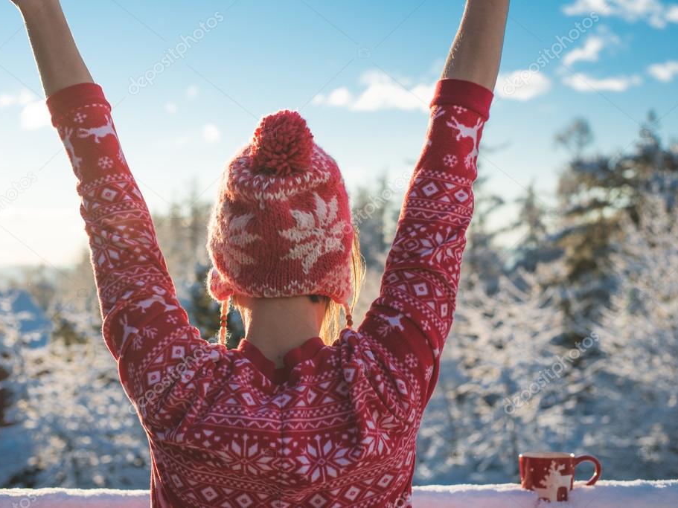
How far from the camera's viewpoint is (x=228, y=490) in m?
0.80

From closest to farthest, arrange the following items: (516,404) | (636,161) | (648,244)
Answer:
(516,404)
(648,244)
(636,161)

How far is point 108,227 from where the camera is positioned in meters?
0.83

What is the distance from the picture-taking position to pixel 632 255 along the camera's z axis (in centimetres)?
1512

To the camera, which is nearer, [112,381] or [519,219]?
[112,381]

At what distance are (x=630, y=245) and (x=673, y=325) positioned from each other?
2.79 meters

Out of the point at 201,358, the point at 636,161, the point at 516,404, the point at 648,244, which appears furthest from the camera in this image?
the point at 636,161

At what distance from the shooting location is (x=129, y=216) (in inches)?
32.9

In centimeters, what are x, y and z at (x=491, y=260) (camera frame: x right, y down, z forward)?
(422, 19, 1889)

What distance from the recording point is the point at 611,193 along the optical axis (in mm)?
18352

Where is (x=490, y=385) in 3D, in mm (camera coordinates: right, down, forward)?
(2786, 2419, 12541)

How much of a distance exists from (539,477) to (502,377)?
10.8m

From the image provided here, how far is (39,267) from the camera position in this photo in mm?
21947

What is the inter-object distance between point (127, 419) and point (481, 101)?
1184 centimetres

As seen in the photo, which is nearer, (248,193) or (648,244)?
(248,193)

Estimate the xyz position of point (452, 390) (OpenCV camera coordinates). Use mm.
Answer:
(2294, 2779, 13843)

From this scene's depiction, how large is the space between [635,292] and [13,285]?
1550cm

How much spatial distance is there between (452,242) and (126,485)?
12.3 meters

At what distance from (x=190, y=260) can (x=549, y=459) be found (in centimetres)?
1892

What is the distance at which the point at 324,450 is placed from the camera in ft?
2.57

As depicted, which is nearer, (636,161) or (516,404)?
(516,404)

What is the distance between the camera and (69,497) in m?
1.69

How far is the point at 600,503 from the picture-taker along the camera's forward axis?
67.4 inches
